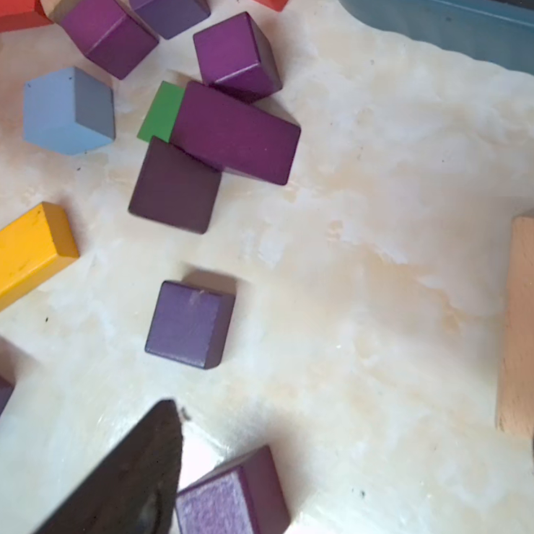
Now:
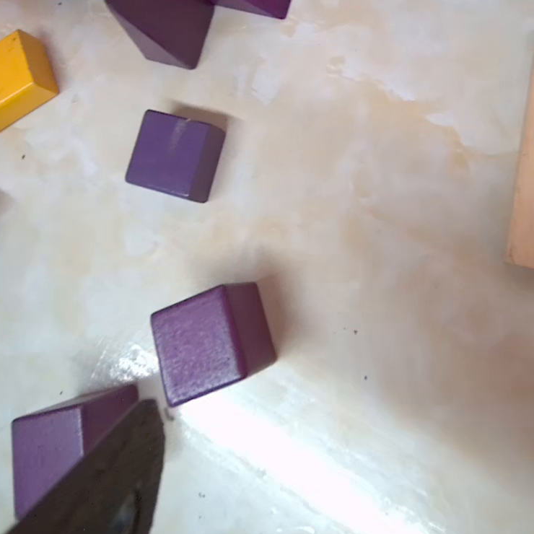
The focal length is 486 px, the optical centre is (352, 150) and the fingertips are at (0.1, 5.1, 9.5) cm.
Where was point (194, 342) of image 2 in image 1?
[215, 523]
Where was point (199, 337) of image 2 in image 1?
[219, 518]
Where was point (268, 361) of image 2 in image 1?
[283, 527]
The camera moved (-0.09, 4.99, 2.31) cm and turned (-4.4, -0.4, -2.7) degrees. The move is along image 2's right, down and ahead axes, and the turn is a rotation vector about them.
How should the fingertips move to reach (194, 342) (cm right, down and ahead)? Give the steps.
In image 1: (215, 523)
Lens distortion: small, but non-square pixels can throw off triangulation
Depth by eye ≈ 16.2 cm
Right of the camera ≈ -5.3 cm
Down from the camera ≈ 6.0 cm
Offset = (right, down, depth) - fingertips = (-5.3, 6.0, 16.2) - (0.1, 5.1, 9.5) = (-5.4, 0.9, 6.7) cm
Between the fingers? no
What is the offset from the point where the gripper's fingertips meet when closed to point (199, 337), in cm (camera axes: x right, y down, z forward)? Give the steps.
In image 1: (219, 518)
Lens distortion: small, but non-square pixels can throw off triangulation
Depth by eye ≈ 16.2 cm
Right of the camera ≈ -5.1 cm
Down from the camera ≈ 5.8 cm
Offset = (right, down, depth) - fingertips = (-5.1, 5.8, 16.2) - (0.1, 5.1, 9.5) = (-5.2, 0.7, 6.7) cm
Between the fingers? no
